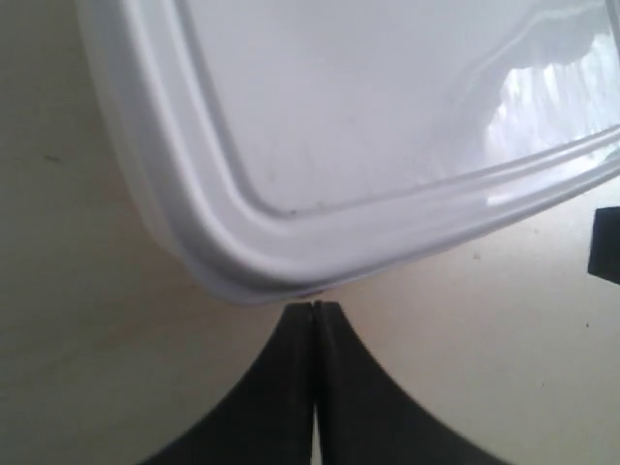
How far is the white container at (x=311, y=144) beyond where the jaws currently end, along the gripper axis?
5mm.
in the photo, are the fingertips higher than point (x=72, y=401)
Yes.
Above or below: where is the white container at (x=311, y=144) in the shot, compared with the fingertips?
Above.
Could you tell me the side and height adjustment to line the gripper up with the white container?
Left: 1mm; up: 48mm.
